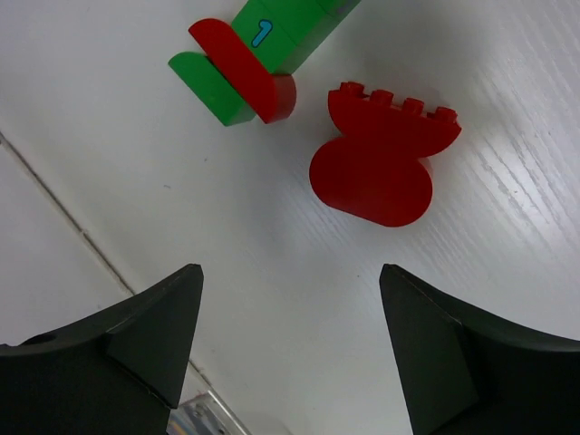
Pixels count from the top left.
Is the target, the red brick at column 380, row 172, left or right of where the fingers are?
A. right
B. left
A

How far forward until the jaws are level with the red brick at column 380, row 172?
A. 10.9 cm
B. 5.1 cm
B

